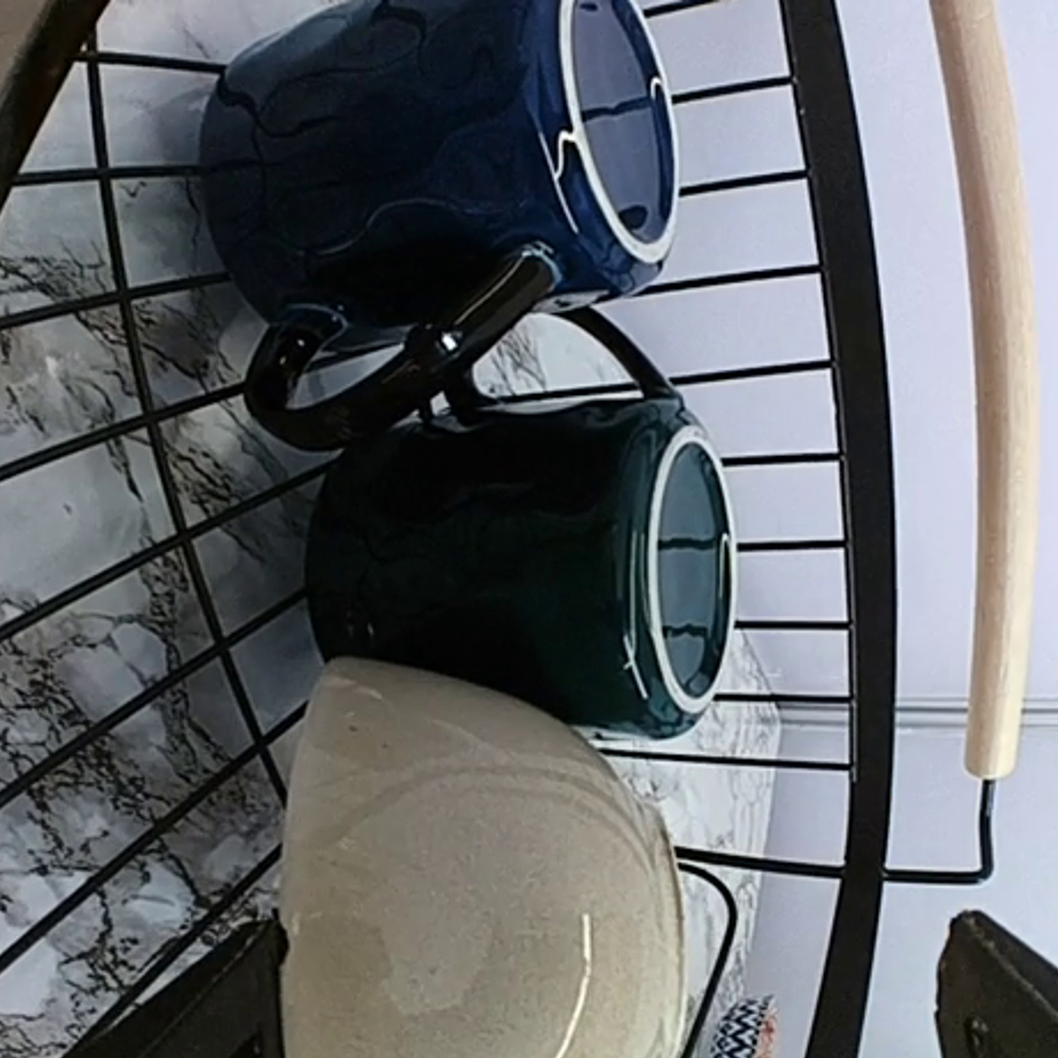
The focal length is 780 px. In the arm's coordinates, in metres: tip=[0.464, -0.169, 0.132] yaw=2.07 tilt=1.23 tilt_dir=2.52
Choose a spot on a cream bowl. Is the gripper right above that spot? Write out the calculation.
Cream bowl: pixel (479, 886)
Where the gripper would land: (86, 814)
Error right in the image: about 0.010 m
Error up in the image: about 0.004 m
Image right, in the arm's axes = (cos(yaw), sin(yaw)) = (cos(2.07), sin(2.07)) = (-0.479, 0.878)
Image up, in the arm's axes = (-sin(yaw), cos(yaw)) = (-0.878, -0.479)
Move = error right * image right + error up * image up = 0.010 * (-0.479, 0.878) + 0.004 * (-0.878, -0.479) = (-0.008, 0.007) m
Goal = tip + move = (0.464, -0.169) + (-0.008, 0.007) = (0.456, -0.162) m
Length of the move = sqrt((-0.008)^2 + 0.007^2) = 0.011 m
Lined up (within 0.02 m)? 0.011 < 0.02, so yes
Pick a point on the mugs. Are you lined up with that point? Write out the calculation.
Mugs: pixel (433, 127)
Where the gripper would land: (86, 814)
Error right in the image: about 0.017 m
Error up in the image: about 0.133 m
Image right, in the arm's axes = (cos(yaw), sin(yaw)) = (cos(2.07), sin(2.07)) = (-0.479, 0.878)
Image up, in the arm's axes = (-sin(yaw), cos(yaw)) = (-0.878, -0.479)
Move = error right * image right + error up * image up = 0.017 * (-0.479, 0.878) + 0.133 * (-0.878, -0.479) = (-0.125, -0.049) m
Goal = tip + move = (0.464, -0.169) + (-0.125, -0.049) = (0.339, -0.218) m
Length of the move = sqrt((-0.125)^2 + (-0.049)^2) = 0.134 m
Lined up (within 0.02 m)? 0.134 >= 0.02, so no
